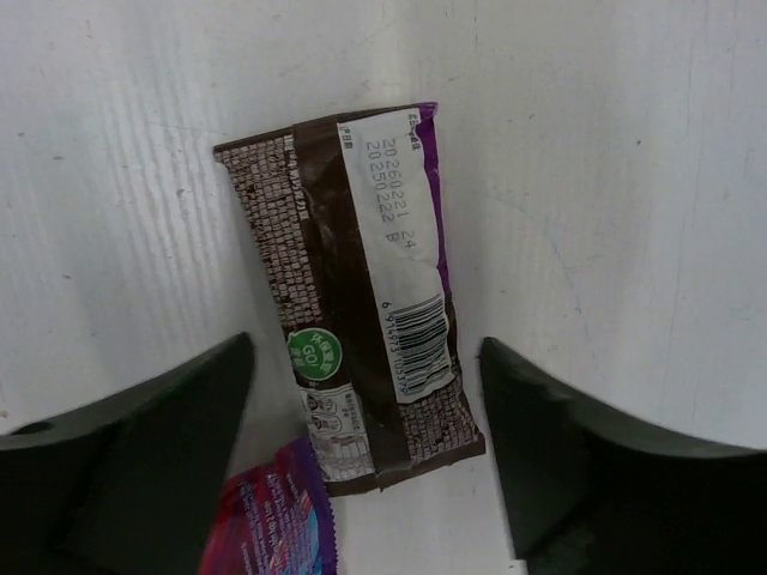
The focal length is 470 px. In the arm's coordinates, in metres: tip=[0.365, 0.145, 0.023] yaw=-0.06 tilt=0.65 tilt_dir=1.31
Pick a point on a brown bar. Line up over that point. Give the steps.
Brown bar: at (361, 301)
Where the gripper would land: (364, 346)
Offset right in the image ≈ -0.002 m
Offset up in the image ≈ 0.020 m
Image right, in the arm's axes = (cos(yaw), sin(yaw)) = (cos(-0.06), sin(-0.06)) = (0.998, -0.060)
Image up, in the arm's axes = (-sin(yaw), cos(yaw)) = (0.060, 0.998)
Move = offset right · image right + offset up · image up = -0.002 · (0.998, -0.060) + 0.020 · (0.060, 0.998) = (-0.001, 0.020) m
New position = tip + move = (0.365, 0.145) + (-0.001, 0.020) = (0.364, 0.165) m
Length of the move = √((-0.001)² + 0.020²) = 0.02002 m
Lined up before moving (within 0.02 m)? 0.02002 ≥ 0.02, so no
